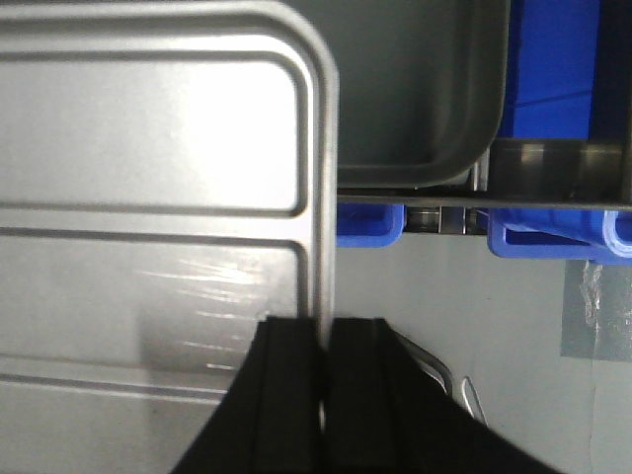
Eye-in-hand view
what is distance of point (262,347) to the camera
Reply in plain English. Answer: About 4.0 inches from the camera.
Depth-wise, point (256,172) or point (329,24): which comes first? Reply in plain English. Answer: That would be point (256,172).
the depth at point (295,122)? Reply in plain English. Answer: It's roughly 4.9 inches from the lens.
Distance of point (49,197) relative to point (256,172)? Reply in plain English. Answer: I'd say 2.3 inches.
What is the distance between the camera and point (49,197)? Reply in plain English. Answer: About 5.4 inches.
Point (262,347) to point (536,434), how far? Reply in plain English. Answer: About 41.1 inches, straight-line.
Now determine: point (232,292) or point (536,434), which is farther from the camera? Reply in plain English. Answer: Point (536,434) is the farther one.
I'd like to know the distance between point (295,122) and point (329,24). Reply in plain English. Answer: Roughly 5.6 inches.
